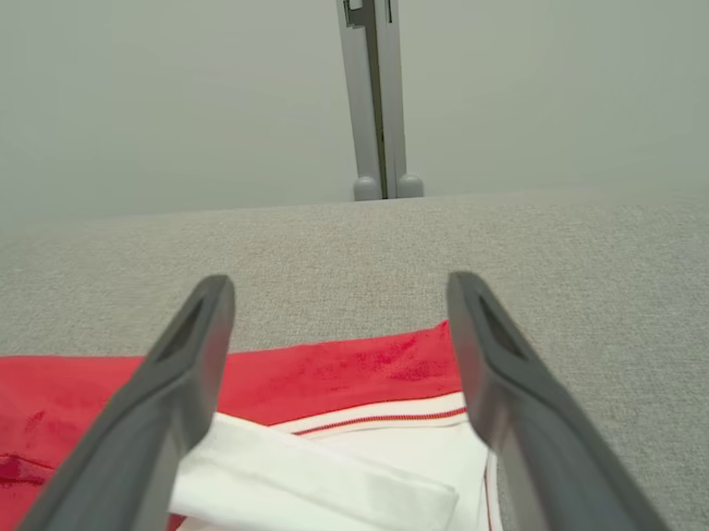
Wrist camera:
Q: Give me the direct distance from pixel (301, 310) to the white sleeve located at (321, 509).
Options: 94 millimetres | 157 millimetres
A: 157 millimetres
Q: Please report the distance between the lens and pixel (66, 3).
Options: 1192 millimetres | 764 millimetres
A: 764 millimetres
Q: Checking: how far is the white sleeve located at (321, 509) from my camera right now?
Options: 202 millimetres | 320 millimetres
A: 202 millimetres
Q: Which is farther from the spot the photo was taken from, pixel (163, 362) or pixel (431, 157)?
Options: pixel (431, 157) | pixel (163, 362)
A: pixel (431, 157)
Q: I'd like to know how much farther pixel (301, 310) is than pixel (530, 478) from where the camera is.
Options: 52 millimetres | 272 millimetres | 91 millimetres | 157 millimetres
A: 272 millimetres
